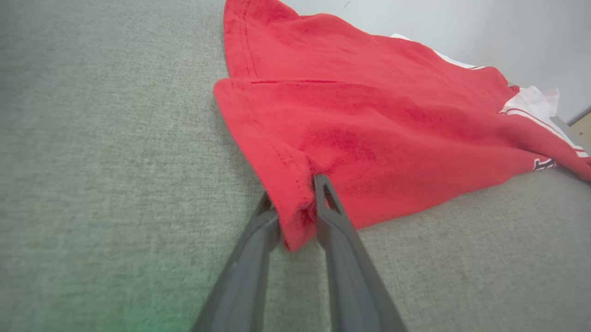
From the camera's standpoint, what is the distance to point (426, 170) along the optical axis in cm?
13.6

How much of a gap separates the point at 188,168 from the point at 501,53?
2.763 ft

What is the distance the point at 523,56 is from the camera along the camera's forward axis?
1.969 ft

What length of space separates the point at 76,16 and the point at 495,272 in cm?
31.7

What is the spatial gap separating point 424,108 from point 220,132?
0.497ft

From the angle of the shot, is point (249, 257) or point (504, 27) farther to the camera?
point (504, 27)

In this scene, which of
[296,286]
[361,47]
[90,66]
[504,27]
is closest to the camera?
[296,286]

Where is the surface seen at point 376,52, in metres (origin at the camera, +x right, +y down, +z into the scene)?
(0.081, -0.125, 0.224)

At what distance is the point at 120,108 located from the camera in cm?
10.9

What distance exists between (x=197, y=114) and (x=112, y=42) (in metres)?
0.081

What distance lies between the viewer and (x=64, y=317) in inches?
2.58

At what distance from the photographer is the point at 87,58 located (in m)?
0.121

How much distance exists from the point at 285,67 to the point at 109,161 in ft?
0.404

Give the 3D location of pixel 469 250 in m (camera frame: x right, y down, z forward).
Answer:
(0.105, 0.045, 0.133)

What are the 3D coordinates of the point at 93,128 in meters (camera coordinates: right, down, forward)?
(-0.092, -0.022, 0.099)

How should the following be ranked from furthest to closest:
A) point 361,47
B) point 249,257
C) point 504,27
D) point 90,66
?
point 504,27
point 361,47
point 90,66
point 249,257

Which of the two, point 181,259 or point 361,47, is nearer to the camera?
point 181,259

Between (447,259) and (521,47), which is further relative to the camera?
(521,47)

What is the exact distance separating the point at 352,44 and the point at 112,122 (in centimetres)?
21.0

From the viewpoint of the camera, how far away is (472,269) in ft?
0.417

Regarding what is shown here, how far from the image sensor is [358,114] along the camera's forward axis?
0.494 ft

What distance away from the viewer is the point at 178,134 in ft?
0.363

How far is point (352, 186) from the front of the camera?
12.0 centimetres
